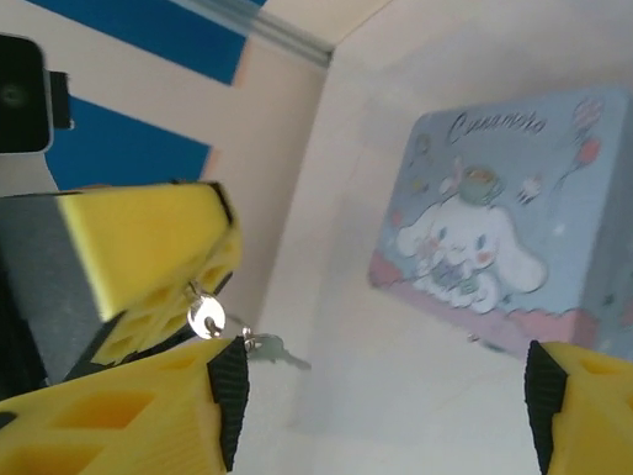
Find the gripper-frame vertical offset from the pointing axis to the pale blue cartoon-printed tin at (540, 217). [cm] Down: 4.2 centimetres.
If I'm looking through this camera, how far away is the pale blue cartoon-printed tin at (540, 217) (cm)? ~22.8 centimetres.
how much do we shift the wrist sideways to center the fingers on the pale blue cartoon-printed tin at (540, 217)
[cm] Right: 7.3 centimetres.
